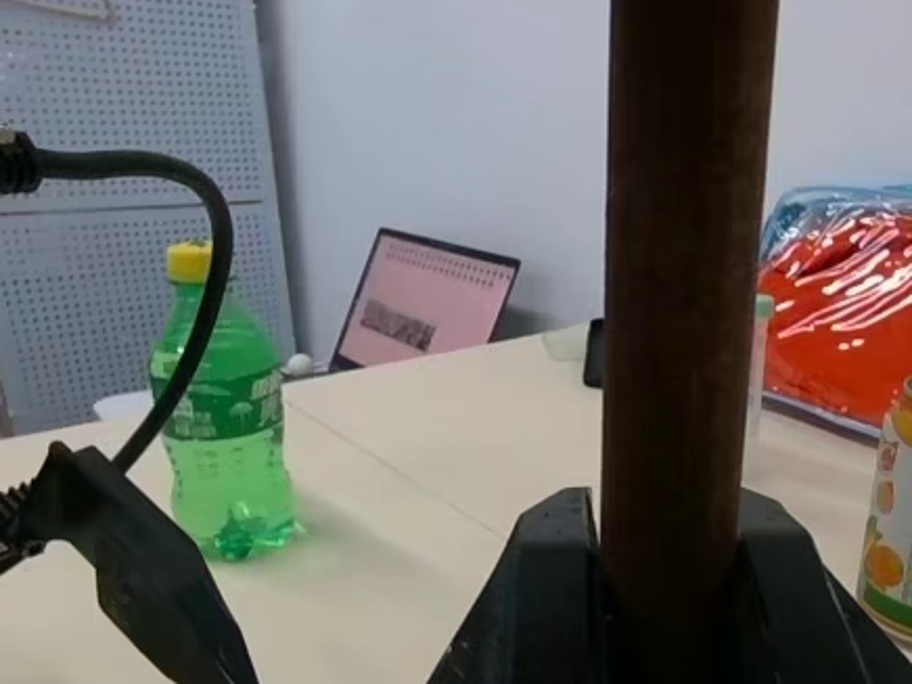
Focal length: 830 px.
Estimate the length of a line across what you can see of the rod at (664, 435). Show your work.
Real size ~ 1.2 cm
Opposite edges: (605, 435), (741, 437)
Apparent size = sqrt((741 - 605)**2 + (437 - 435)**2) = 136 px
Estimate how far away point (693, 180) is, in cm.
6.4
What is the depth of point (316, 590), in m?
0.414
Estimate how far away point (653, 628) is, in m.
0.073
